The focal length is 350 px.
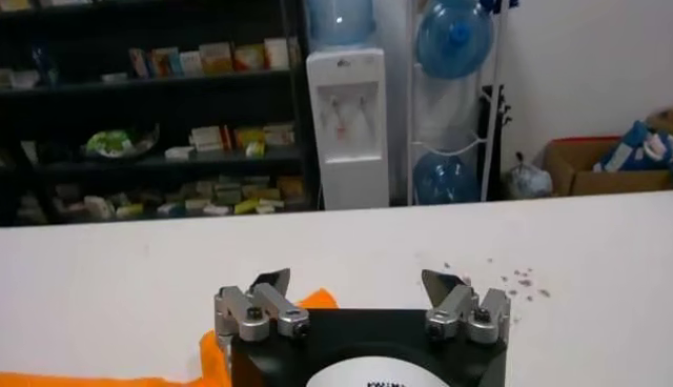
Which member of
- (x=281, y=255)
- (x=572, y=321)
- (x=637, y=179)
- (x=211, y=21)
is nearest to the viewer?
(x=572, y=321)

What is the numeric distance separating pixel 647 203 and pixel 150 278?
2.012 feet

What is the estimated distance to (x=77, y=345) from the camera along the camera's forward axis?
12.86 inches

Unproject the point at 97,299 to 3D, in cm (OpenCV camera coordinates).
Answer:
(-26.8, 11.2, 38.0)

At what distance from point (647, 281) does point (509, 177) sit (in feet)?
4.689

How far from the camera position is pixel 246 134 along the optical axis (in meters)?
1.737

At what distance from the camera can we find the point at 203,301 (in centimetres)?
36.2

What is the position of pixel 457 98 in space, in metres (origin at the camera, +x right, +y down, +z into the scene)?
(0.565, -0.475, 1.668)

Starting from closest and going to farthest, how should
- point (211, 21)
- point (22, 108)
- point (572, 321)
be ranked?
point (572, 321) → point (211, 21) → point (22, 108)

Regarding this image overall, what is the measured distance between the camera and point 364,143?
1460 millimetres

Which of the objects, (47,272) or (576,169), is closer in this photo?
(47,272)

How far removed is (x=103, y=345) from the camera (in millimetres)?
324

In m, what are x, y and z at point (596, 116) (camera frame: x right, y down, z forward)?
(1.232, -0.389, 1.658)

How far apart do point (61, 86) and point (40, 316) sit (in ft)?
5.399

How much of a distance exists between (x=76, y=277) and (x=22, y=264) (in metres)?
0.101

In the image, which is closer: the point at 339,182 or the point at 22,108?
the point at 339,182

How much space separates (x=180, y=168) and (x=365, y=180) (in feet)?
3.459

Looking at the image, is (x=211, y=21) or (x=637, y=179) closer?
(x=637, y=179)

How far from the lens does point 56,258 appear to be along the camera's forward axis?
0.458m

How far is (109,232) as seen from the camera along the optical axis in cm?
50.1

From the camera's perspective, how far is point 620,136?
1.676 m

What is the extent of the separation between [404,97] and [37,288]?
5.116 ft

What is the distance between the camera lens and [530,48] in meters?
1.548
